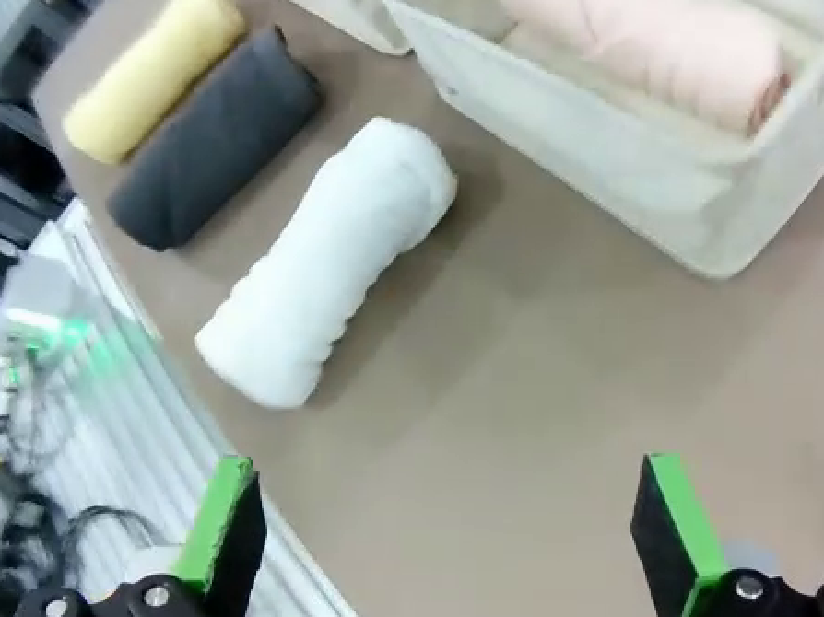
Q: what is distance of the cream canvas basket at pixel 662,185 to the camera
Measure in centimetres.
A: Maybe 32.4 centimetres.
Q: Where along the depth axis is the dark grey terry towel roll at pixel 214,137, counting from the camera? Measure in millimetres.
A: I'd say 514 millimetres.
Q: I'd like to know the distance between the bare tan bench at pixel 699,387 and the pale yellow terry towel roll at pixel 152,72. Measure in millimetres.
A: I get 564 millimetres.
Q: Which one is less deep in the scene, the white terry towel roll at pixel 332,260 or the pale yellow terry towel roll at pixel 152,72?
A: Closer: the white terry towel roll
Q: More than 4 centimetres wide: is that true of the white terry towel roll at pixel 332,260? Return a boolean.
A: True
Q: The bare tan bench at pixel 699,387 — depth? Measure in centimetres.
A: Roughly 38.2 centimetres from the viewpoint.
